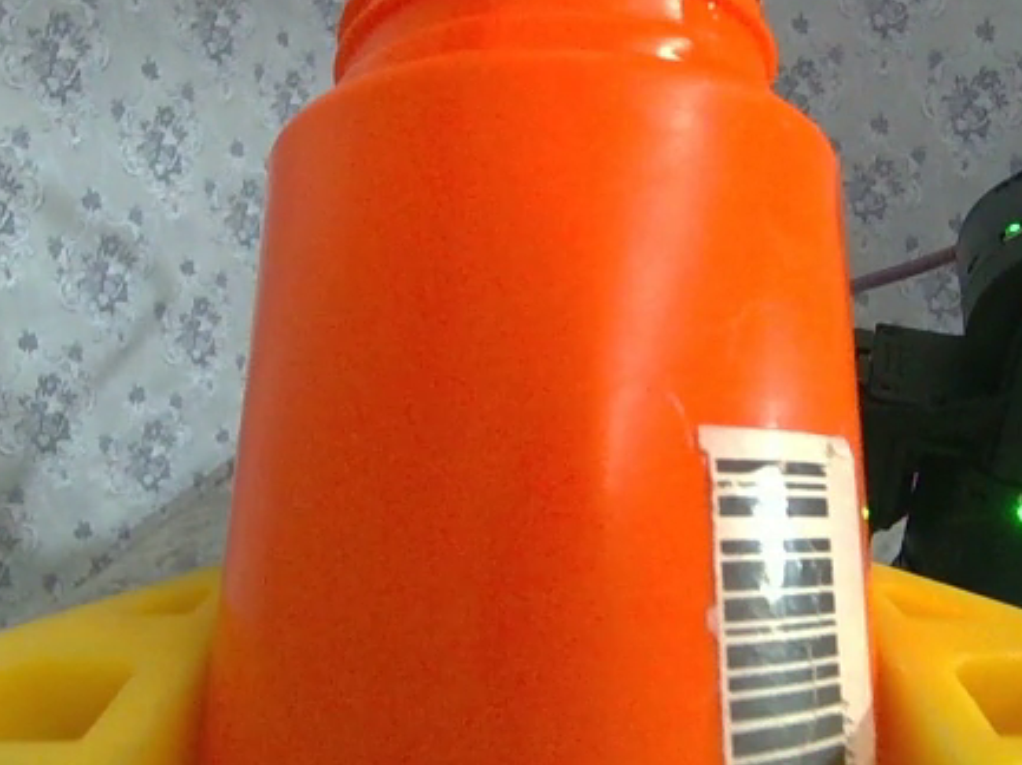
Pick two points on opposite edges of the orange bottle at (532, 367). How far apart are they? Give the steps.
Real size ≈ 4.5 cm
Opposite edges: (251, 367), (853, 367)
Size in the image = 853 − 251 = 602 px
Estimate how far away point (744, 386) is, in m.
0.061
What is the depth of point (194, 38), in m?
0.586
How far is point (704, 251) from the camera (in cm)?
6.2
